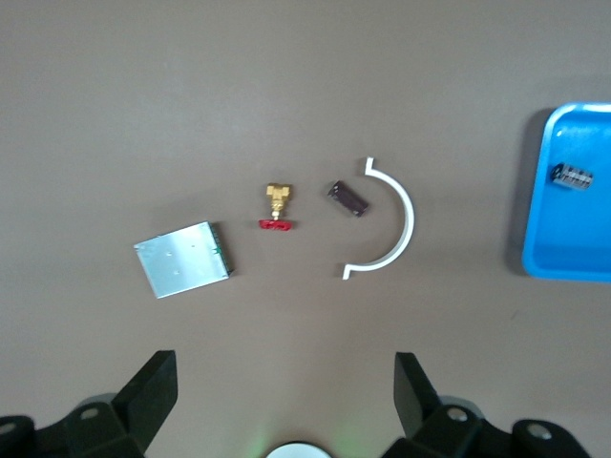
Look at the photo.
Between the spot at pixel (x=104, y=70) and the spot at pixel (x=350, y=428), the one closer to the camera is the spot at pixel (x=104, y=70).
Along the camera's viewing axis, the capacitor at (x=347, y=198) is 575 mm out.
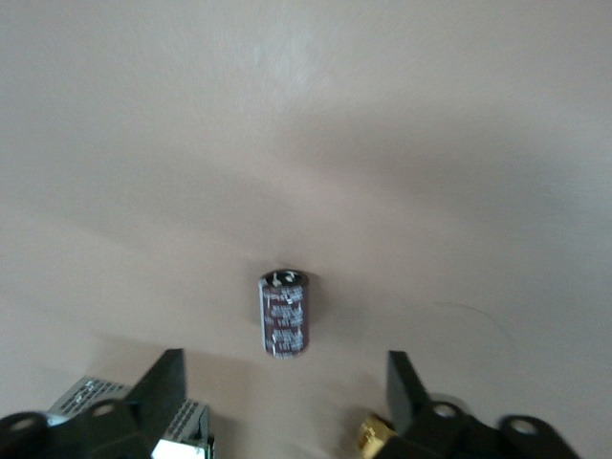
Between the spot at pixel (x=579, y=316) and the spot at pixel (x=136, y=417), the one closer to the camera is the spot at pixel (x=136, y=417).
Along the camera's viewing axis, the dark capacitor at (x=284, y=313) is 220 mm out.
